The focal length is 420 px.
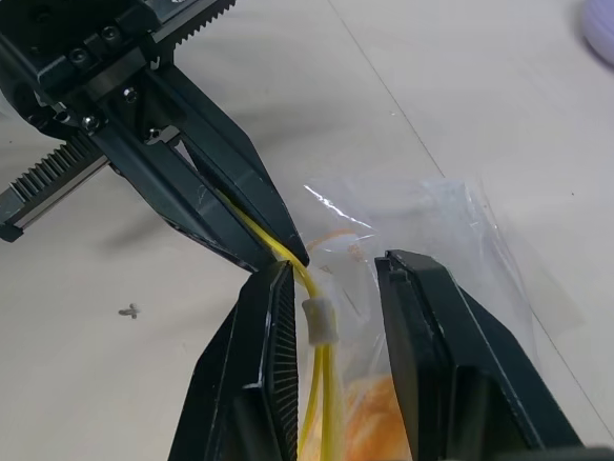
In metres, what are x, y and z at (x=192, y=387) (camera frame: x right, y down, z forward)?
(-0.018, 0.025, 0.064)

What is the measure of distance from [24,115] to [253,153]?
0.226 ft

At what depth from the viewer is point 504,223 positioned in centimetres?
25.8

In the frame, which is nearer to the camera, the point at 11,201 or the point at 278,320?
the point at 278,320

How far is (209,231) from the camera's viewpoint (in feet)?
0.348

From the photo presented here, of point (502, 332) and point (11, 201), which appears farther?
point (11, 201)

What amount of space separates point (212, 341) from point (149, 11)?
0.092 meters

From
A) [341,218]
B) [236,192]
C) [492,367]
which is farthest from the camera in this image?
[341,218]

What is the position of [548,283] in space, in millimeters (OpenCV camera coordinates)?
(142, 31, 245)

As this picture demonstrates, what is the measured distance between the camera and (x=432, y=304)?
0.070m

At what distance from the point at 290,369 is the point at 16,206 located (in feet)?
0.348

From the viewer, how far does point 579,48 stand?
0.389 metres

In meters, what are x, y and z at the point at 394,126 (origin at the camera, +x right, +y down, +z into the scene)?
(0.058, -0.068, 0.277)

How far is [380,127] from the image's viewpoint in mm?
273

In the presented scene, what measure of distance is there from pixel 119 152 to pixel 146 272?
99 mm

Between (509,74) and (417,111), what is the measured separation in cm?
11.1

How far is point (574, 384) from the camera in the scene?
0.218m

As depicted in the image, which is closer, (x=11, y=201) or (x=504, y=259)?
(x=11, y=201)

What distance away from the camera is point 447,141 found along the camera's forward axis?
0.928ft

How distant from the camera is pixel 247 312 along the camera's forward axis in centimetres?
7.5

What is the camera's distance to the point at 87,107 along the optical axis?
10.9 cm

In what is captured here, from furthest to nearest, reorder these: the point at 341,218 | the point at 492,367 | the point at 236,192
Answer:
the point at 341,218 → the point at 236,192 → the point at 492,367
